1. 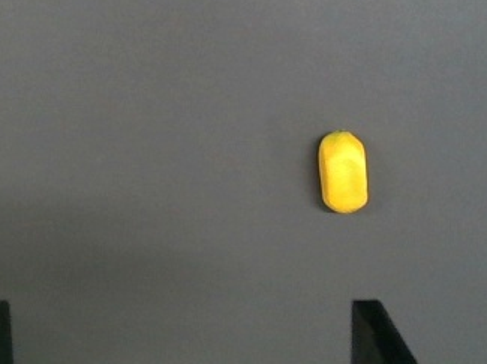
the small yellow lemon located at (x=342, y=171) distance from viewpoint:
22.6 inches
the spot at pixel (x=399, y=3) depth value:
22.9 inches
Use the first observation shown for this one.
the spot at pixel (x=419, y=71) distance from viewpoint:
23.5 inches
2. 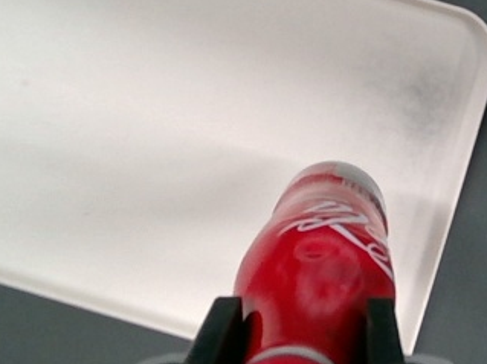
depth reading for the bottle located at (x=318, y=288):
5.7 inches
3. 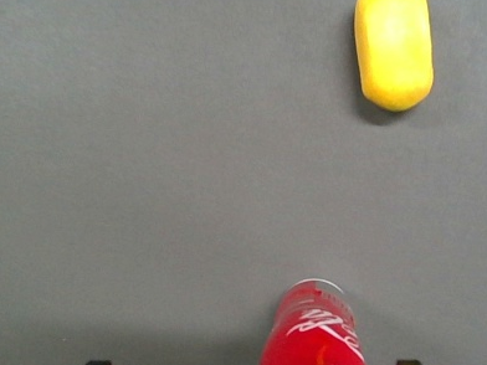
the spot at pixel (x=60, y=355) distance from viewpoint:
14.0 inches
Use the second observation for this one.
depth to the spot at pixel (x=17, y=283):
17.6 inches
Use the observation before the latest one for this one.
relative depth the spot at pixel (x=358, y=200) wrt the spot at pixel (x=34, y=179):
-9.3 inches
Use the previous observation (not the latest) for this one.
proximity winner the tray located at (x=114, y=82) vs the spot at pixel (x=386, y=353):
the spot at pixel (x=386, y=353)
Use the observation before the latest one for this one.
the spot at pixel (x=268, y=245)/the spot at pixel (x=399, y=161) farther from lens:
the spot at pixel (x=399, y=161)
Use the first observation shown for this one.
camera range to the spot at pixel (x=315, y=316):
25.6 inches
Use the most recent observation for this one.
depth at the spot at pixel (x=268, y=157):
13.3 inches
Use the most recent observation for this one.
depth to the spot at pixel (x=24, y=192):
14.1 inches
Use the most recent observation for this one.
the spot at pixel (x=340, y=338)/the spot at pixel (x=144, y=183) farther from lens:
the spot at pixel (x=144, y=183)
